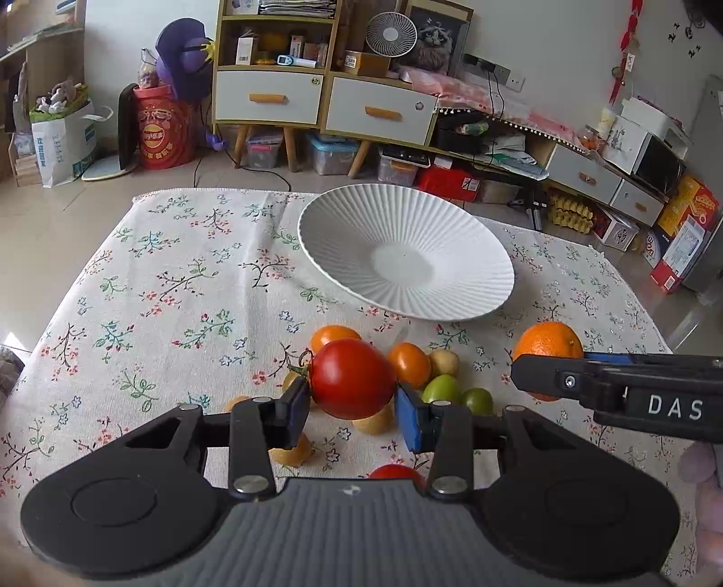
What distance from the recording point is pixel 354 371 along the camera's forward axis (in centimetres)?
13.6

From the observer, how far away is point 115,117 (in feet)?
3.321

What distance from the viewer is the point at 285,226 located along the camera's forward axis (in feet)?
1.169

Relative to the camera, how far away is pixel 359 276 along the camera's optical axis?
287mm

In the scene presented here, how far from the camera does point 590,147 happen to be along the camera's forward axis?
3.675 feet

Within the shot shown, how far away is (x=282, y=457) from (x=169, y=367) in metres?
0.109

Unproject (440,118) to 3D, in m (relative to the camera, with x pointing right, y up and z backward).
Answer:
(0.311, 0.662, -1.009)

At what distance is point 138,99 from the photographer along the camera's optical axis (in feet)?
2.830

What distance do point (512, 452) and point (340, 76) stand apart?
3.713 ft

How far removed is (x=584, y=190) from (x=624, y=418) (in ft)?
5.151

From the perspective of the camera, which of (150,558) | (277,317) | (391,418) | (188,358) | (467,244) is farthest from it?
(467,244)

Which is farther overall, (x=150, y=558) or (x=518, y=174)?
(x=518, y=174)

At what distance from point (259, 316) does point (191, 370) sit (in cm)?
7.1

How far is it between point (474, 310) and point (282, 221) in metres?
0.226

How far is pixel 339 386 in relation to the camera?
0.444 feet

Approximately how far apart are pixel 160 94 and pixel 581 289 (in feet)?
4.355

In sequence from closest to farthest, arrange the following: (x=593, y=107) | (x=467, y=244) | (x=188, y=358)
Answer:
(x=188, y=358) < (x=467, y=244) < (x=593, y=107)

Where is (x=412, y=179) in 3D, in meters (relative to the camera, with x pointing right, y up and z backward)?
(0.236, 0.503, -1.225)

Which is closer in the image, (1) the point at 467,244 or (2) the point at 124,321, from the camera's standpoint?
(2) the point at 124,321

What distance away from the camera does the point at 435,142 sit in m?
1.084

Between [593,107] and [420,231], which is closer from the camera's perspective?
[420,231]

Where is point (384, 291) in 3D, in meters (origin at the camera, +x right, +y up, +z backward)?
(0.027, 0.015, -0.276)

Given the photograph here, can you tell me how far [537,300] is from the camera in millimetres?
350
